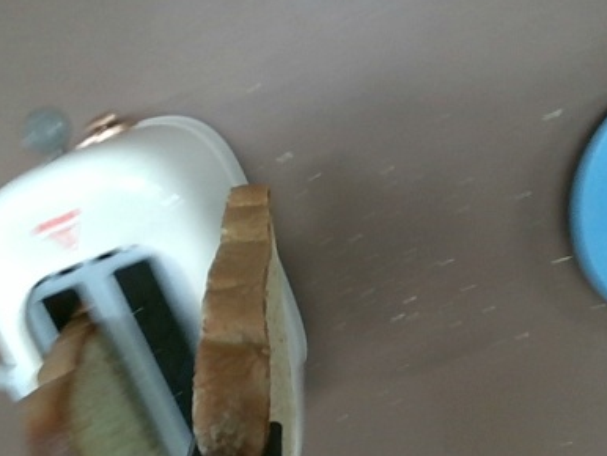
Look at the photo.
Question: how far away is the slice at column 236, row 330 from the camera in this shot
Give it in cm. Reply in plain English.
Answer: It's roughly 13.5 centimeters from the lens.

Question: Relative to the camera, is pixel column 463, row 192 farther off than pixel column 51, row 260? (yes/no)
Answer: yes

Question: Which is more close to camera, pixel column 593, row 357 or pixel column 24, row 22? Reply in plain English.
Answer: The nearer one is pixel column 24, row 22.

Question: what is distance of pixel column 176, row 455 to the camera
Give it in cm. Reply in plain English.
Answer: Depth: 33.3 centimeters.

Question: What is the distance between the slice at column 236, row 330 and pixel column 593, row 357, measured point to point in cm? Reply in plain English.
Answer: My estimate is 44.5 centimeters.

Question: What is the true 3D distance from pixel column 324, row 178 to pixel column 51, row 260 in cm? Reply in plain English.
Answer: The distance is about 21.8 centimeters.

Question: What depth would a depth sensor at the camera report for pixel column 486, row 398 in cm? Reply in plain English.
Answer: Somewhere near 50.4 centimeters.

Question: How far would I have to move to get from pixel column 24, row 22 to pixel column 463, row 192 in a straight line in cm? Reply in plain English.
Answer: They're about 34.1 centimeters apart.

